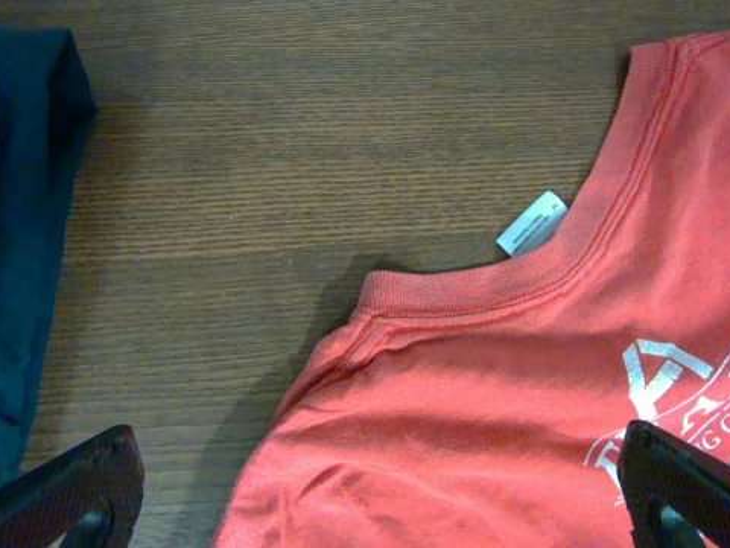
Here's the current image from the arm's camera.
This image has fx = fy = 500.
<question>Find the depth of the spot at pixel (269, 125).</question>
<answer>~212 mm</answer>
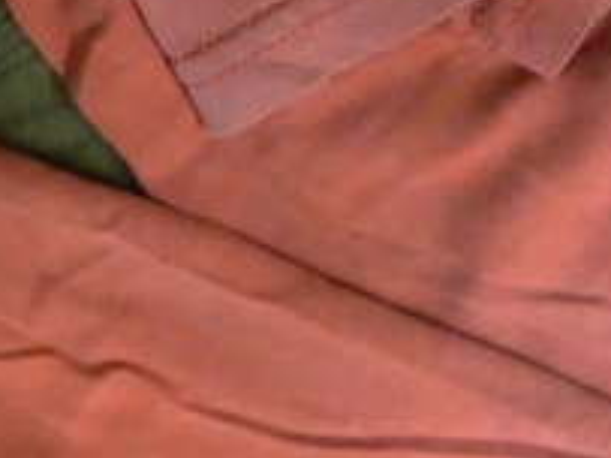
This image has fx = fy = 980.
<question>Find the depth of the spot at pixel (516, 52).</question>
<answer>~195 mm</answer>
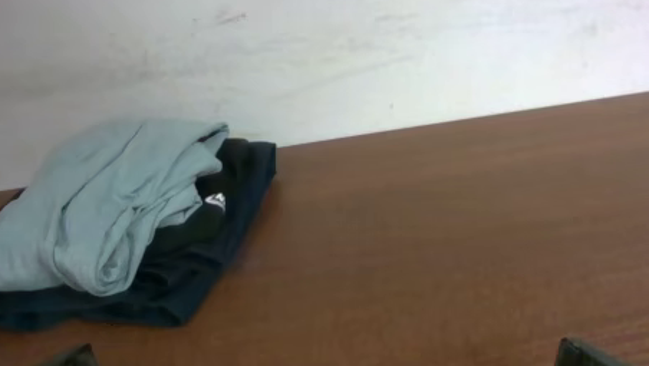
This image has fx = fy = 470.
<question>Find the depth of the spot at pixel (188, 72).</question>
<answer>~577 mm</answer>
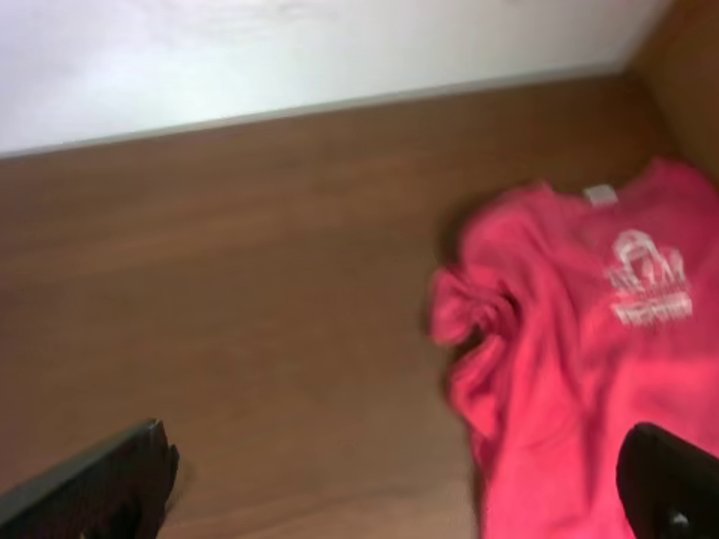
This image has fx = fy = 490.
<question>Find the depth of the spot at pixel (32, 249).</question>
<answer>~489 mm</answer>
